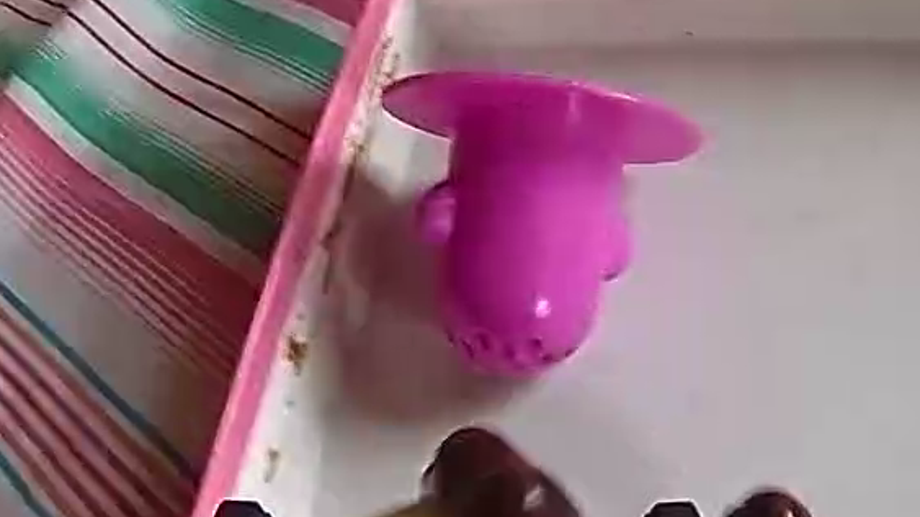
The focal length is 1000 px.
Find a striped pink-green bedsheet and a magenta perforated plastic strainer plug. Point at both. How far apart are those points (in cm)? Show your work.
Striped pink-green bedsheet: at (82, 31), depth ≈ 26.8 cm
Magenta perforated plastic strainer plug: at (530, 211), depth ≈ 16.3 cm
Difference in the image plane ≈ 13.1 cm
Depth difference = 26.8 − 16.3 = 10.5 cm
Total distance = √(difference in the image plane² + depth difference²) = √(13.1² + 10.5²) = 16.8 cm
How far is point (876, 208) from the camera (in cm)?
17.5
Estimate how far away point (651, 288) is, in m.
0.182
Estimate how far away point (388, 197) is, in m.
0.210
